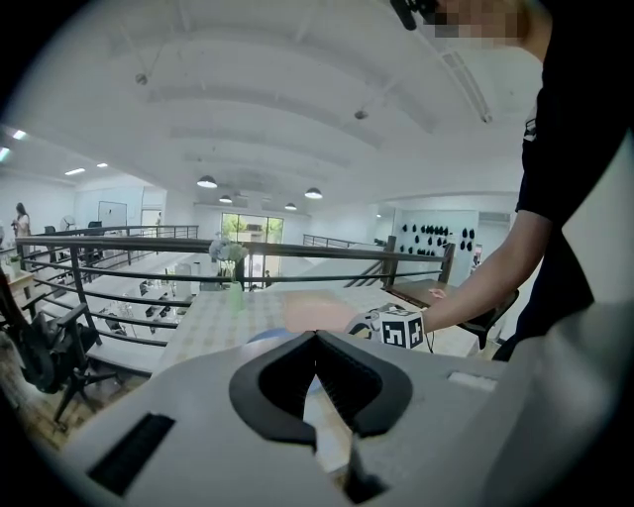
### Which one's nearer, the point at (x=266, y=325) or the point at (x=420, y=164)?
the point at (x=266, y=325)

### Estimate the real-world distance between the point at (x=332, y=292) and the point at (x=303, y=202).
16.9 ft

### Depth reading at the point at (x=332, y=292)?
3.1 ft

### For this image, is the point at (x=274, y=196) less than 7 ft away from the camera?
no

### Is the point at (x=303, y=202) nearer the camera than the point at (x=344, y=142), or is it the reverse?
the point at (x=344, y=142)

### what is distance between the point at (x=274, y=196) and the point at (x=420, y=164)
15.5 ft

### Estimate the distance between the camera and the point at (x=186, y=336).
1.2 ft

